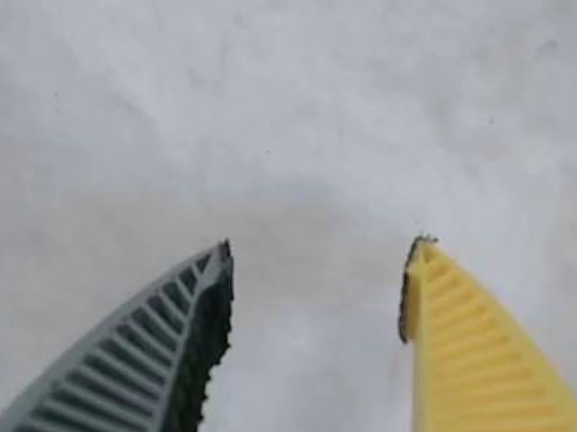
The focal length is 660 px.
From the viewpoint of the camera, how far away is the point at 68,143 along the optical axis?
0.535 ft

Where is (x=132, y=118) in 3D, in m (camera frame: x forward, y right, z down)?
(0.159, -0.038, -0.024)

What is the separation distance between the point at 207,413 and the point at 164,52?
0.088 meters

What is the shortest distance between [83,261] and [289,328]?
54 millimetres

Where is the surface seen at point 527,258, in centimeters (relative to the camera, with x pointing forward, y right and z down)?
(14.8, 5.2, 0.9)

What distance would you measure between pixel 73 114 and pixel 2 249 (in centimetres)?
4.0

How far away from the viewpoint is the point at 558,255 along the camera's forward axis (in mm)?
146

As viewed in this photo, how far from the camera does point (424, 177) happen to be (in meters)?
0.149

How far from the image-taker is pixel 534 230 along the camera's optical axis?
146 mm

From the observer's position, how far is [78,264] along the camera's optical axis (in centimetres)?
16.7

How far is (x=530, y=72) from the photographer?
0.142 meters

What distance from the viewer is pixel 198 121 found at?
0.513 feet

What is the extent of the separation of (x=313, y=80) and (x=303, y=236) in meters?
0.036

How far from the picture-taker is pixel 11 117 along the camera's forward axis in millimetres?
165

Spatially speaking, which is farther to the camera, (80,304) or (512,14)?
(80,304)

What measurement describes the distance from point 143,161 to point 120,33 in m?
0.031

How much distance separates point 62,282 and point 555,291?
0.116 metres

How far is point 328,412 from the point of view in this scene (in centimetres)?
16.1

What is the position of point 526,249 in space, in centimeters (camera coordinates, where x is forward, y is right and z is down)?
(14.7, 5.2, 0.7)

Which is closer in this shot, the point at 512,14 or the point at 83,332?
the point at 512,14
